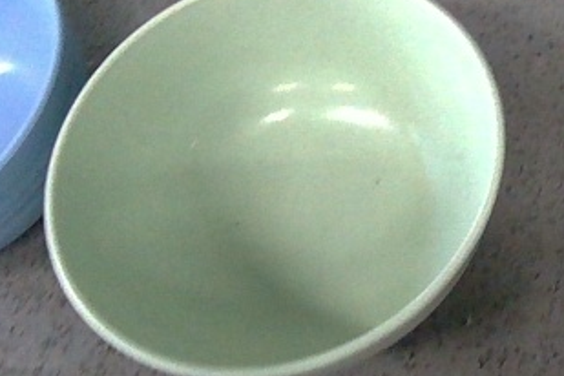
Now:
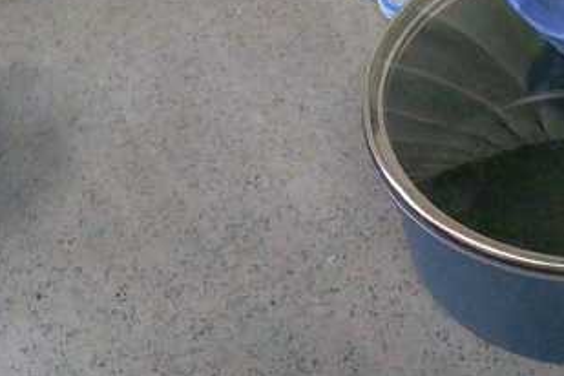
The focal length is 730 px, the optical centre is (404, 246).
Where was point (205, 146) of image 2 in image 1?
hidden
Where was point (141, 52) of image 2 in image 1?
out of view
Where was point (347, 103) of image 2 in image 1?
out of view
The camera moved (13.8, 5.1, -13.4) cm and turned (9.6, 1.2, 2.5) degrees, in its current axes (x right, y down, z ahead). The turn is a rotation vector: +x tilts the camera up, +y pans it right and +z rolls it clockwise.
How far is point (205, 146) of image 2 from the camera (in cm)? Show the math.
Same point in image 1: hidden, so can't triangulate
Depth ≈ 40.8 cm
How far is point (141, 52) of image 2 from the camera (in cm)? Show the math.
Same point in image 1: out of view, so can't triangulate
Depth ≈ 46.4 cm
